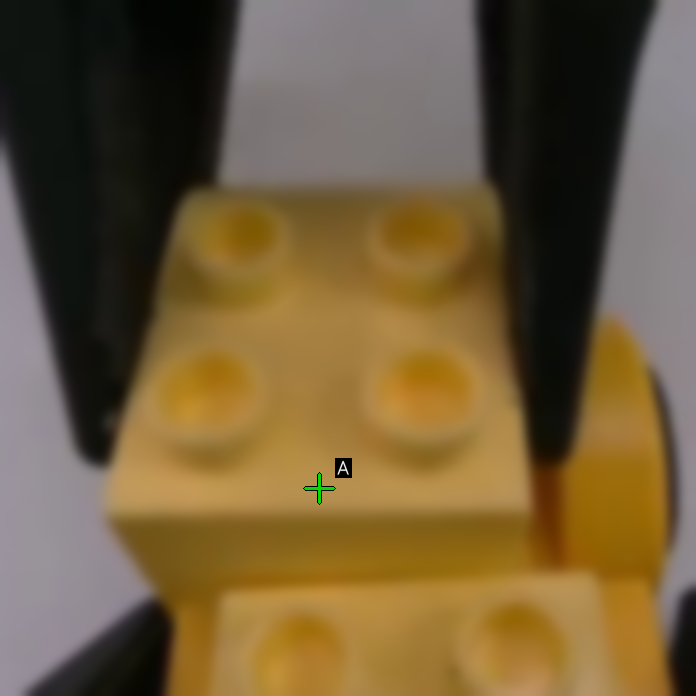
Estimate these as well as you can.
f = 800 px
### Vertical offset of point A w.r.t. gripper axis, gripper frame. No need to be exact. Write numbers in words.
up three centimetres

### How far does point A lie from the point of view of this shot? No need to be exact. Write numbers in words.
six centimetres

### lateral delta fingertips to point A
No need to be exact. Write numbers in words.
left one centimetre

